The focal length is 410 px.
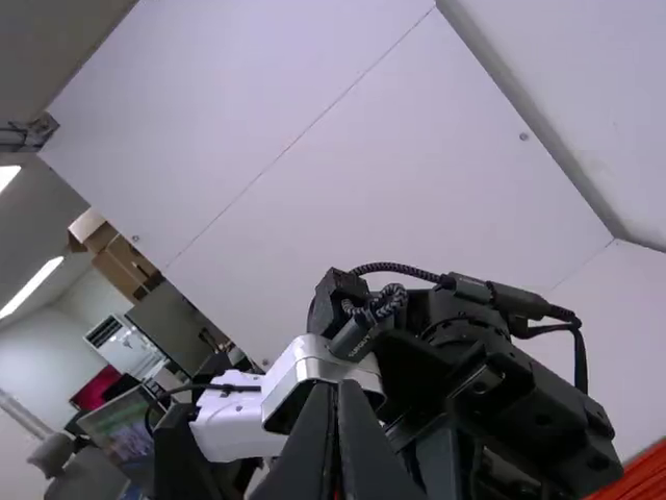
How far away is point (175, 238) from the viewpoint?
2.852 ft

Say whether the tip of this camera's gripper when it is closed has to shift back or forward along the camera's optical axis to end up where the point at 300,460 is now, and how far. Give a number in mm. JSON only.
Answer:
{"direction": "back", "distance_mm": 34}

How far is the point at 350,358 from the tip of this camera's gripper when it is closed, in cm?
6.8

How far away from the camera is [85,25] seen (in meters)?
2.10

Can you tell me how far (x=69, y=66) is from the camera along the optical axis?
2284mm

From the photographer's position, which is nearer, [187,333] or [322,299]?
[322,299]

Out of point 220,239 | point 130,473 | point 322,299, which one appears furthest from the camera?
point 130,473

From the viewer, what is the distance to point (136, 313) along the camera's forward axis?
1665mm

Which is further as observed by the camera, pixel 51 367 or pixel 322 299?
pixel 51 367

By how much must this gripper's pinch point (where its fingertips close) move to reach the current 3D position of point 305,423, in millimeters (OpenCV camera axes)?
(-6, -5, -23)

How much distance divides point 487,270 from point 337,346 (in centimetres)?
78.7

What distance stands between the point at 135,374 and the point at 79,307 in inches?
48.30

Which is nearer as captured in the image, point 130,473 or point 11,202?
point 130,473

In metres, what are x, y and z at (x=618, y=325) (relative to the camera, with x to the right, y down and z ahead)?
(0.483, 0.120, 0.687)

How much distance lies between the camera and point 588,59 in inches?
23.01

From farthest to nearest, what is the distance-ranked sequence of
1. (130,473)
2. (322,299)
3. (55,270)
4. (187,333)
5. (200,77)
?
(55,270) → (187,333) → (130,473) → (200,77) → (322,299)

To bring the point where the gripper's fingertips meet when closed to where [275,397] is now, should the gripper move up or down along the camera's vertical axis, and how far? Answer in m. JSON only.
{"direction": "down", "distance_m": 0.023}

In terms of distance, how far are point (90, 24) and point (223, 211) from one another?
199.4 centimetres

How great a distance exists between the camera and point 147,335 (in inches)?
65.97

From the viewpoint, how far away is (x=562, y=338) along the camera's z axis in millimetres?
757

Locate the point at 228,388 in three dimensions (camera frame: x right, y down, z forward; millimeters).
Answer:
(-91, 114, 350)

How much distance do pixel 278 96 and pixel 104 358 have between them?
6212 mm

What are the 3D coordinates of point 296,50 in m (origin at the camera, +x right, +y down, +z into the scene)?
(-0.073, -0.386, 0.769)

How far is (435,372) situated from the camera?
178 millimetres

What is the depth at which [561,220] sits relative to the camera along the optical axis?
2.791 feet

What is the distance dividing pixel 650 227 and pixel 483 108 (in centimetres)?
38.2

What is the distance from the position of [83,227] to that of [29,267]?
6.483 ft
